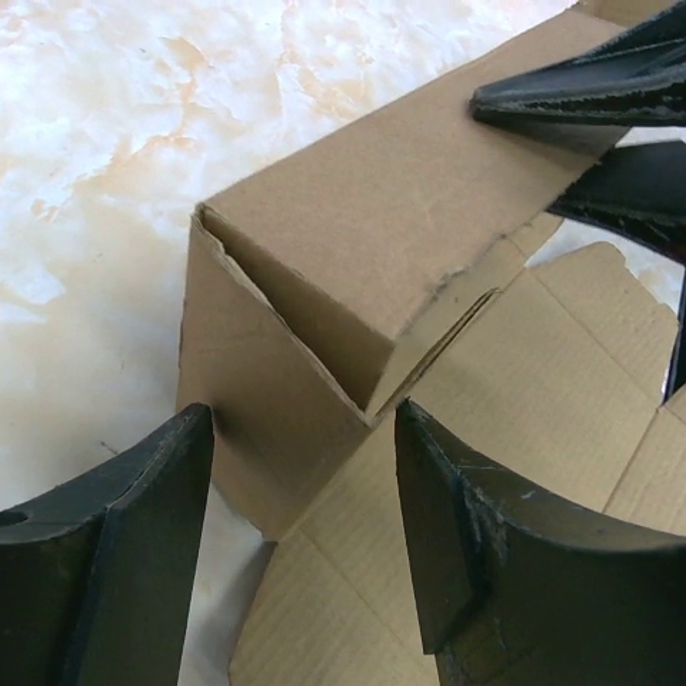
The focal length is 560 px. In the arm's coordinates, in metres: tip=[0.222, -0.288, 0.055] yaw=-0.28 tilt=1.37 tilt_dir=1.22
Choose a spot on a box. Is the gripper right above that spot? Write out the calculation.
Box: pixel (358, 279)
Spot straight below the gripper: (301, 415)
Error right in the image ≈ -0.008 m, ignoring height (the point only appears right of the landing spot because of the viewpoint)
Error up in the image ≈ 0.005 m
Image right, in the arm's axes = (cos(yaw), sin(yaw)) = (cos(-0.28), sin(-0.28)) = (0.961, -0.276)
Image up, in the arm's axes = (-sin(yaw), cos(yaw)) = (0.276, 0.961)
Move = error right × image right + error up × image up = -0.008 × (0.961, -0.276) + 0.005 × (0.276, 0.961) = (-0.006, 0.007) m
Target = tip + move = (0.222, -0.288) + (-0.006, 0.007) = (0.216, -0.281) m
Distance to move = √((-0.006)² + 0.007²) = 0.009 m
Lined up (within 0.02 m)? 0.009 < 0.02, so yes
